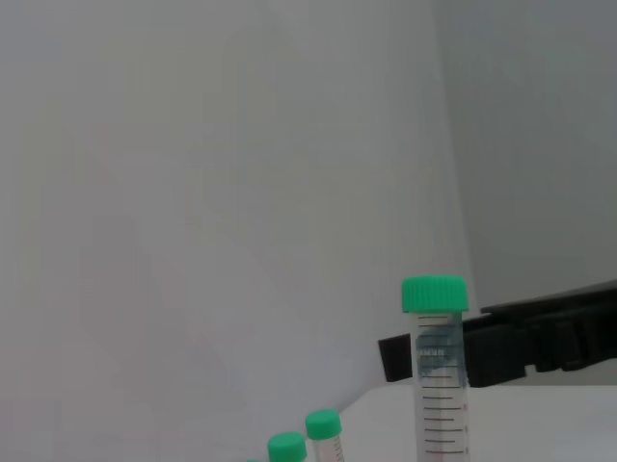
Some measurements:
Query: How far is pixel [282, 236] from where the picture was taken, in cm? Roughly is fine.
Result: About 66 cm from the camera.
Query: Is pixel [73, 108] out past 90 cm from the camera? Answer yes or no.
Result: No.
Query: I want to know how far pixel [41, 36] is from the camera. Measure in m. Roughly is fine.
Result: 0.46 m, roughly.
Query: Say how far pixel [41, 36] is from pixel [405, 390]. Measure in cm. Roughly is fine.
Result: Just about 54 cm.
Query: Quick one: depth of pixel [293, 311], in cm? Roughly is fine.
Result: It's 66 cm away.
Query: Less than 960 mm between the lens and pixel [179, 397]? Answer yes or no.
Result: Yes.
